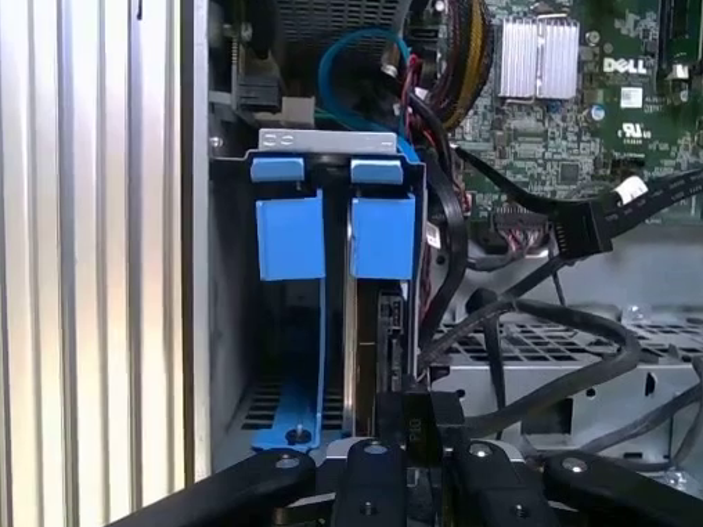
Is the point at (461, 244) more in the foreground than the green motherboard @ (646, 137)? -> Yes.
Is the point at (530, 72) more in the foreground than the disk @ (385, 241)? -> No.
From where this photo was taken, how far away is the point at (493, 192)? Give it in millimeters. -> About 313 millimeters from the camera.
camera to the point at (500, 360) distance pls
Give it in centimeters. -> 24 centimeters or so.
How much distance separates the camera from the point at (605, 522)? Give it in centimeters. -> Approximately 10 centimeters.
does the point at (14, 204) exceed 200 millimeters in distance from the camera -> Yes.
